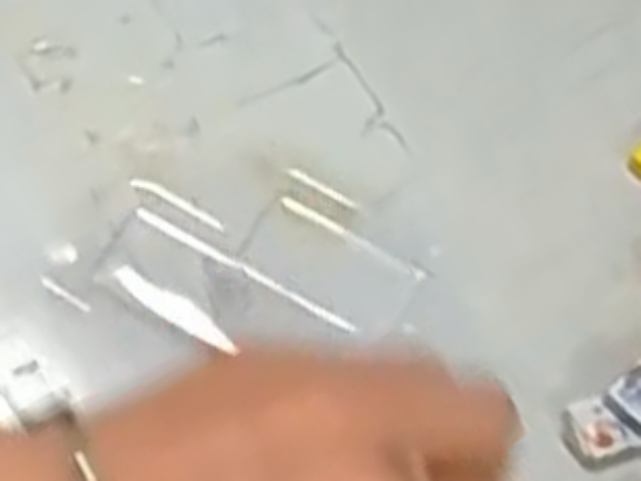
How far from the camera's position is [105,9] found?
1.582ft

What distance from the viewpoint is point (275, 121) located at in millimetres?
470

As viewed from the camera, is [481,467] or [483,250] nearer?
[481,467]

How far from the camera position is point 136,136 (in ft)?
1.53

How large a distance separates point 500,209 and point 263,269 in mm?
73

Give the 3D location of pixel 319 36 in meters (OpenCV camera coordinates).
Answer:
(0.000, -0.063, 0.484)

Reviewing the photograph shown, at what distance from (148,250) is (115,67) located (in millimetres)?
61

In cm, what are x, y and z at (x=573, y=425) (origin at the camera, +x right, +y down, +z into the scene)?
(7.0, 5.1, 43.2)

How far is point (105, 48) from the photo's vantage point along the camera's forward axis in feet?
1.56

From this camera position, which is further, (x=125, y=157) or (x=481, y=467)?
(x=125, y=157)

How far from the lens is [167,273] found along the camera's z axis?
452mm

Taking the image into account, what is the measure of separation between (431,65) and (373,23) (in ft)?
0.07

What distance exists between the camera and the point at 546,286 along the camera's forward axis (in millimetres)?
454

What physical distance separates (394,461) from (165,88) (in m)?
0.18

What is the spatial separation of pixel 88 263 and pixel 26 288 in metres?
0.02

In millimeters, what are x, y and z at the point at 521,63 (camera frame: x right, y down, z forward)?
(62, -55, 485)

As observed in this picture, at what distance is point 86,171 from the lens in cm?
46.3

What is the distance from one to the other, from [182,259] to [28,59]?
3.13 inches

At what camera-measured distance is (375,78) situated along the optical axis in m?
0.48

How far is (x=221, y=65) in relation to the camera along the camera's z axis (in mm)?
477
